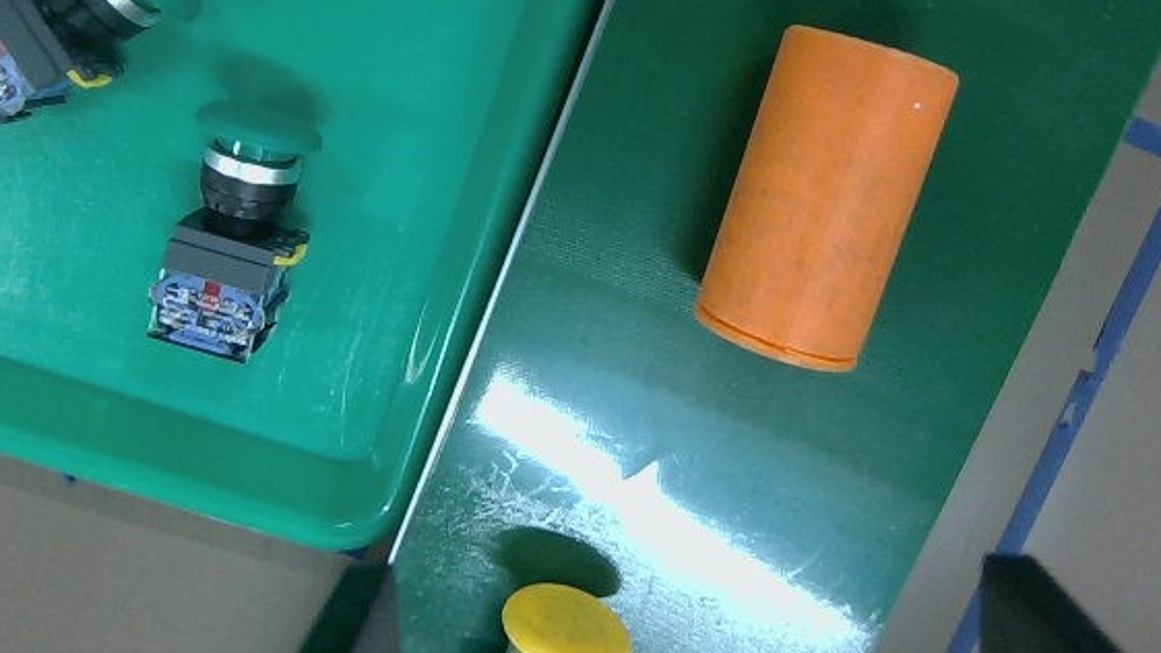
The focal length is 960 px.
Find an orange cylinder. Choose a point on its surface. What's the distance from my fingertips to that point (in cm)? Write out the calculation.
Where the fingertips would meet: pixel (682, 581), depth ≈ 16.0 cm
Orange cylinder: pixel (852, 112), depth ≈ 23.3 cm
Ahead = object depth − fingertip depth = 23.3 − 16.0 = 7.3 cm
Right of the fingertips ≈ 4.7 cm
Down from the fingertips ≈ -8.8 cm
Straight-line distance = √(ahead² + right² + down²) = √(7.3² + 4.7² + (-8.8)²) = 12.4 cm
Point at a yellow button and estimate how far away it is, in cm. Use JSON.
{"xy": [562, 629], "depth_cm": 28.0}
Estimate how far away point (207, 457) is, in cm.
33.3
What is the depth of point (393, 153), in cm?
33.0
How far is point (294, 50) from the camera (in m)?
0.322
